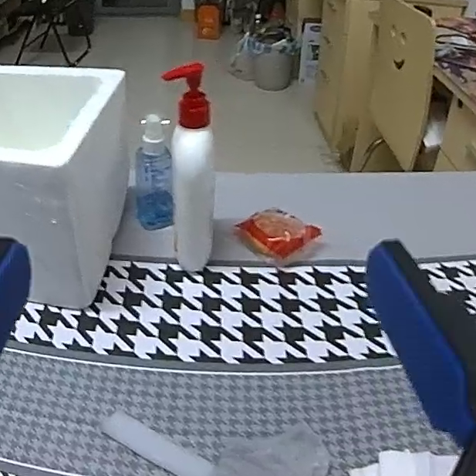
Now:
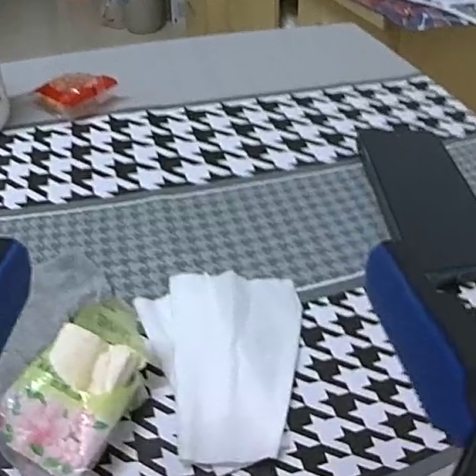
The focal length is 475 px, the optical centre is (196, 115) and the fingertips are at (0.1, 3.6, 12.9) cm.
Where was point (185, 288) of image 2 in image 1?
[391, 463]
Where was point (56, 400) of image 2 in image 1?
out of view
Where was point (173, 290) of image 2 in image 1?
[382, 463]
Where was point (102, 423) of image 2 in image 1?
out of view
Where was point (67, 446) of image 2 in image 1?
out of view
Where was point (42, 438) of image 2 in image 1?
out of view
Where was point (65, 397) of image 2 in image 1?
out of view
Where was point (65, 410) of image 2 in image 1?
out of view
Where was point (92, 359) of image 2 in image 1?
out of view
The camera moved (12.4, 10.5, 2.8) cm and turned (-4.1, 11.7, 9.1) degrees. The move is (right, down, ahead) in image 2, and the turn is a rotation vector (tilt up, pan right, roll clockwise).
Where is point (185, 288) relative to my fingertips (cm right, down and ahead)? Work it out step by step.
In image 1: (391, 463)
Lens distortion: too large to triangulate
Estimated depth ≈ 25.7 cm
Right of the camera ≈ -0.6 cm
Down from the camera ≈ 9.8 cm
From the fingertips = (right, down, depth) - fingertips = (-0.6, 9.8, 25.7) - (0.1, 3.6, 12.9) = (-0.7, 6.2, 12.8) cm
Would closing now pinch that exact spot? no
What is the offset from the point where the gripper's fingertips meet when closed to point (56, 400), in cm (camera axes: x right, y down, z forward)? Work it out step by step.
In image 1: out of view, so can't triangulate
Estimated depth ≈ 17.7 cm
Right of the camera ≈ -6.2 cm
Down from the camera ≈ 12.7 cm
From the fingertips = (right, down, depth) - fingertips = (-6.2, 12.7, 17.7) - (0.1, 3.6, 12.9) = (-6.3, 9.1, 4.8) cm
Would closing now pinch that exact spot? no
